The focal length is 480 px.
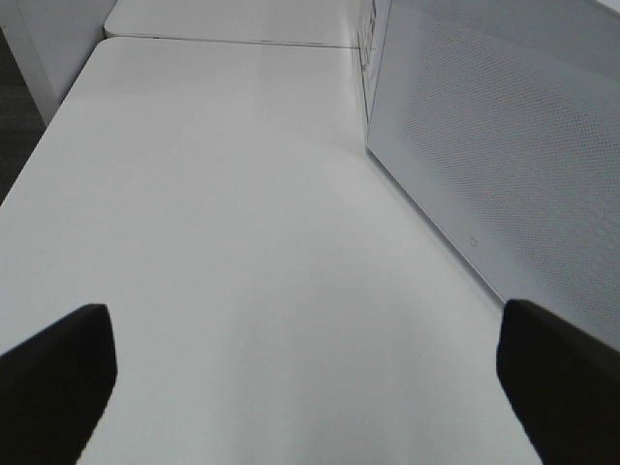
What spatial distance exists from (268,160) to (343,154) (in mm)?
84

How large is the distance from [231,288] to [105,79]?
373 mm

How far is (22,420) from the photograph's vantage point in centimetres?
8.4

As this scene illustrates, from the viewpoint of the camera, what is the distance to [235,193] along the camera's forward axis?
0.491m

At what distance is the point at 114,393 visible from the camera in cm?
34.8

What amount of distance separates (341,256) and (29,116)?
1635 mm

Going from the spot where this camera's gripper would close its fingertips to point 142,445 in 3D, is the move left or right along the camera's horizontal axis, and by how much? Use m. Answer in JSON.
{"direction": "left", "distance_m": 0.111}

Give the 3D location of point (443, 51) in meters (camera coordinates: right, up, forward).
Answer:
(0.110, 0.130, 0.391)

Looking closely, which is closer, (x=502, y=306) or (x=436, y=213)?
(x=502, y=306)

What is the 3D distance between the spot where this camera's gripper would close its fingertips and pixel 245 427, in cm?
24.8

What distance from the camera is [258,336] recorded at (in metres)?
0.382

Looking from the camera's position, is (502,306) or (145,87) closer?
(502,306)

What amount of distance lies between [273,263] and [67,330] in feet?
1.091

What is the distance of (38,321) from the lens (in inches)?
15.16

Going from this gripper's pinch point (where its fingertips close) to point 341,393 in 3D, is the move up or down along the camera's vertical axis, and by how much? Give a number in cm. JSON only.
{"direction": "down", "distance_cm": 10.3}

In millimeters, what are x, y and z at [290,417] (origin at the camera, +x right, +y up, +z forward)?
(-13, -146, 341)

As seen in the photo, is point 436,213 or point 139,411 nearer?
point 139,411

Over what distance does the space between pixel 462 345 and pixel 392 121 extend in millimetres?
226

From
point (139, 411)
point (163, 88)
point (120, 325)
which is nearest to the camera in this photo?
point (139, 411)

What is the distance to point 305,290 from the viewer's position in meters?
0.413

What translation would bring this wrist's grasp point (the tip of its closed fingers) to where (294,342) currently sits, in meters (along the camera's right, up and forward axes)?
(-0.011, -0.072, 0.259)

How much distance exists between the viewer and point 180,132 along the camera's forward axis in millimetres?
555

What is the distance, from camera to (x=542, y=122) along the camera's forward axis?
1.057 ft

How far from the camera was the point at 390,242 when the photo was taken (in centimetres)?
45.3

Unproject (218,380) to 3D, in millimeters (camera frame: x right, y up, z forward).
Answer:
(-67, -126, 357)

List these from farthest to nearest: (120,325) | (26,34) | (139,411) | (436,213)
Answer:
(26,34)
(436,213)
(120,325)
(139,411)

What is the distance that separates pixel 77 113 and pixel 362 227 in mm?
369
